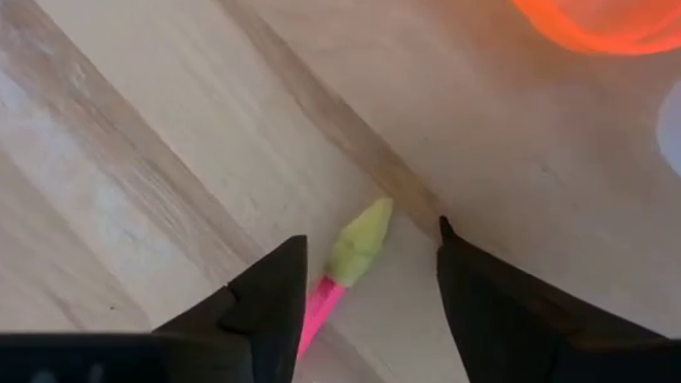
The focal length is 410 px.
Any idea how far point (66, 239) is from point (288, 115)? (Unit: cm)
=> approx 8.2 centimeters
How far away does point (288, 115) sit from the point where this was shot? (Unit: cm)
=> Looks like 10.2 centimeters.
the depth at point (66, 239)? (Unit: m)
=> Roughly 0.123 meters from the viewpoint.
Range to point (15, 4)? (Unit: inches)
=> I'd say 4.6 inches.
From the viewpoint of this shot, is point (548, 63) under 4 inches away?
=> yes
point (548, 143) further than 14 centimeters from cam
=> no
